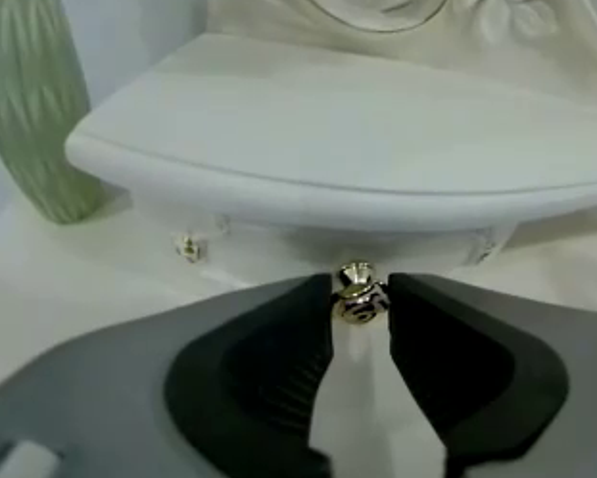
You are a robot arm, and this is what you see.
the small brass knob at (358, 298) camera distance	11 centimetres
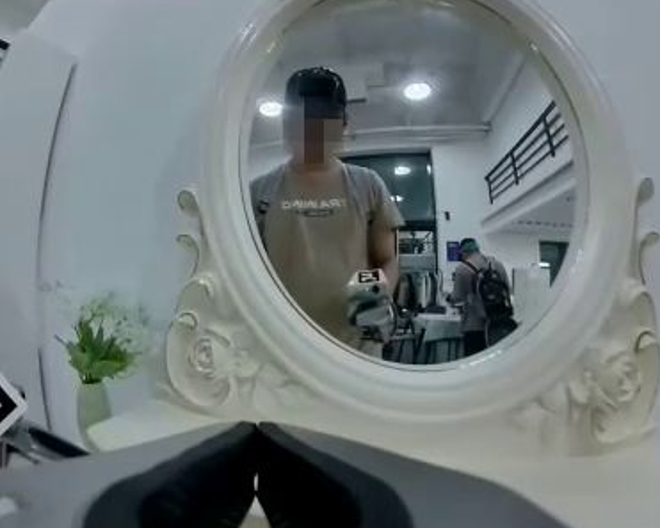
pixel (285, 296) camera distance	32 centimetres
